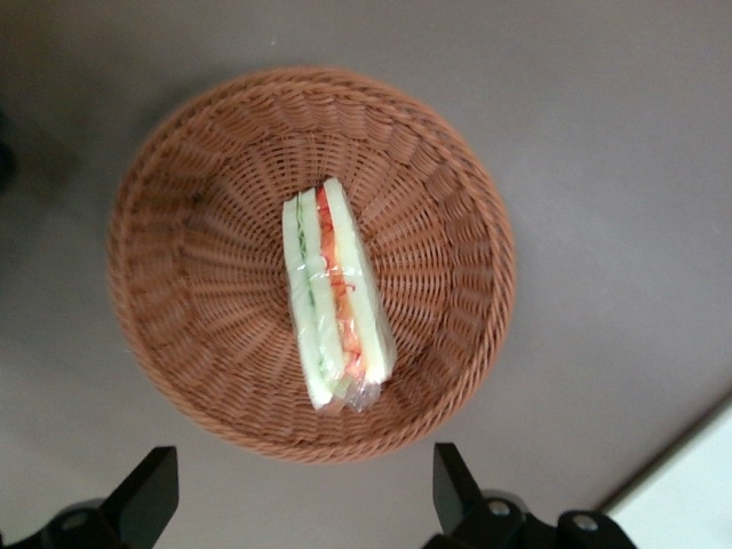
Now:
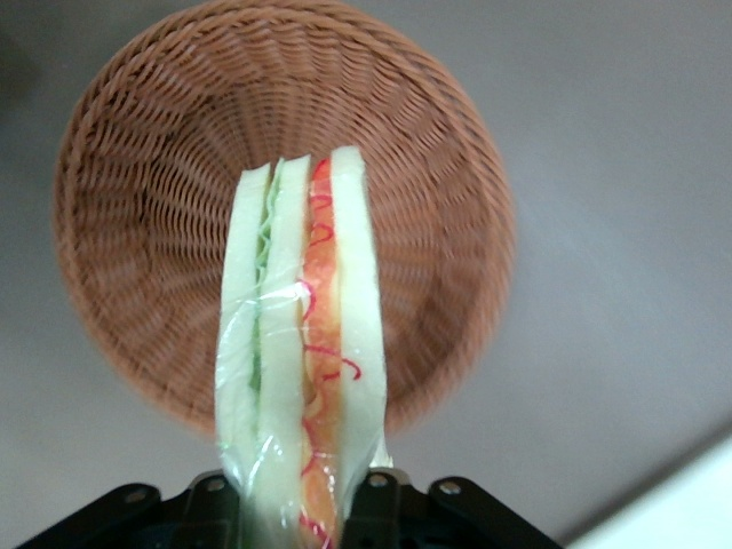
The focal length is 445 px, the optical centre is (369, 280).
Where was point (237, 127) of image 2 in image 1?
[254, 181]
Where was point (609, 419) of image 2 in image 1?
[623, 387]
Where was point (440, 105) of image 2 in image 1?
[431, 142]
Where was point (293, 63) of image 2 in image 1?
[297, 121]
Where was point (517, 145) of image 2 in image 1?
[504, 158]
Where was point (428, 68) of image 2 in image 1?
[415, 111]
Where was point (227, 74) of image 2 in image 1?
[240, 139]
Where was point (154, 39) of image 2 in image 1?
[178, 124]
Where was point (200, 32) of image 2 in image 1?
[216, 112]
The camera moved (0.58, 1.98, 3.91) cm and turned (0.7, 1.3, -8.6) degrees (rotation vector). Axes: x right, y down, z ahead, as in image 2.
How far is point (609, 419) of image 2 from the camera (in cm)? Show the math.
Match in image 1: (623, 387)
Lens distortion: small
Corrected for the turn = (623, 387) rotated by (-0.7, -1.3, 8.6) degrees = (592, 427)
Shift in x = 592 - 609 = -17 px
Pixels from centre = 592 - 369 = 223 px
Depth = (focal length * move right - pixels from centre * move ahead) / shift = (445 * 0.58 - 223 * 3.91) / (-17) = (258.1 - 871.93) / (-17) = -613.83 / (-17) = 36.1 cm
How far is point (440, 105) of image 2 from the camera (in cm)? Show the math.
Match in image 1: (431, 142)
Lens distortion: small
Corrected for the turn = (431, 142) rotated by (-0.7, -1.3, 8.6) degrees = (440, 158)
Shift in y = 158 - 105 = 53 px
Pixels from centre = 158 - 280 = -122 px
Depth = (focal length * move down - pixels from centre * move ahead) / shift = (445 * 1.98 - (-122) * 3.91) / 53 = (881.1 - (-477.02)) / 53 = 1358.12 / 53 = 25.6 cm
